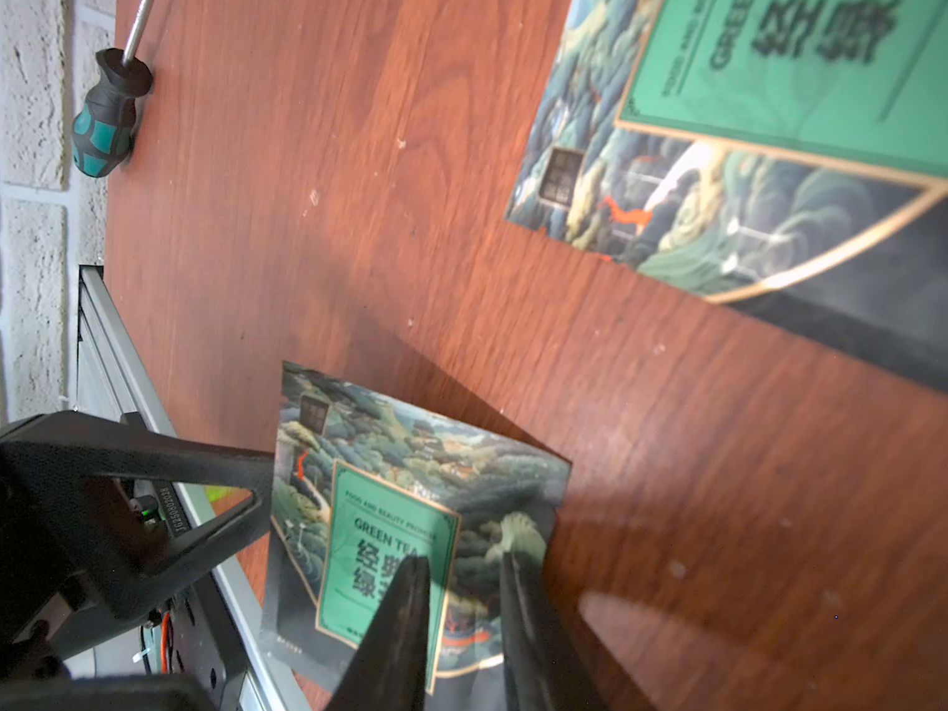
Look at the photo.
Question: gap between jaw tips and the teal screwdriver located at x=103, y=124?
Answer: 33.2 cm

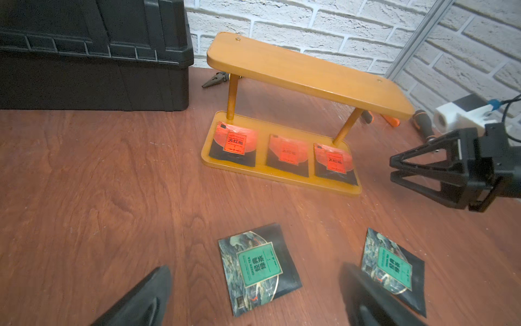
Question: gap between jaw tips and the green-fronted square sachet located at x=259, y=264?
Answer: 15.2 cm

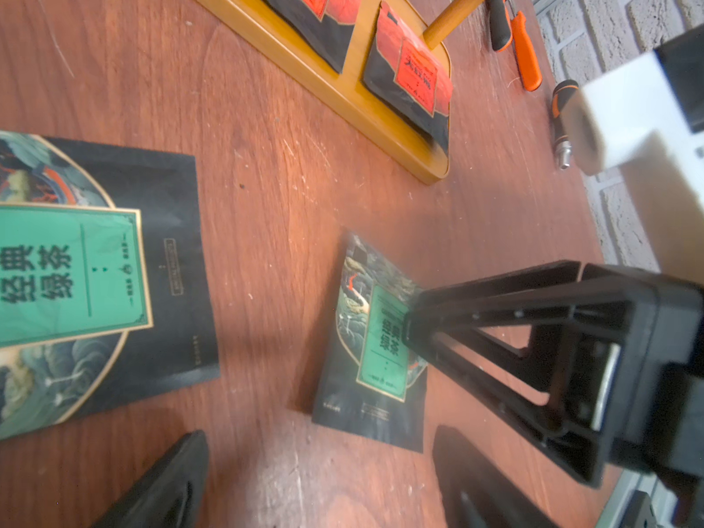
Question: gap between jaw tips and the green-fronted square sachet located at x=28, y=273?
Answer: 9.7 cm

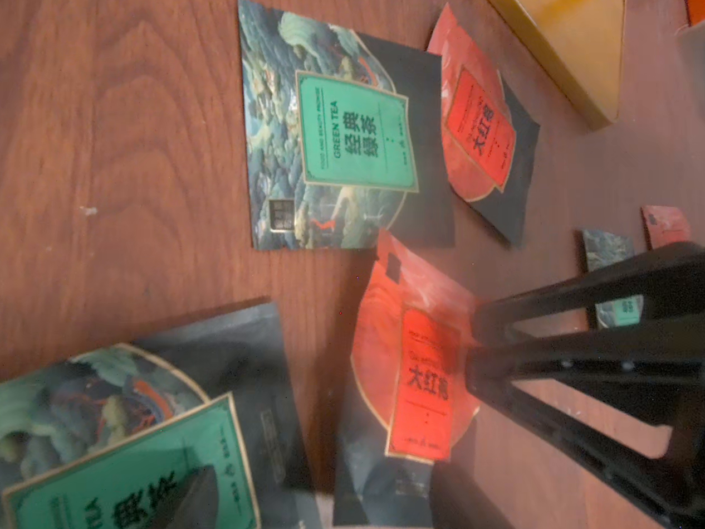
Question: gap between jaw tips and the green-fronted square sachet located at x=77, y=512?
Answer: 5.8 cm

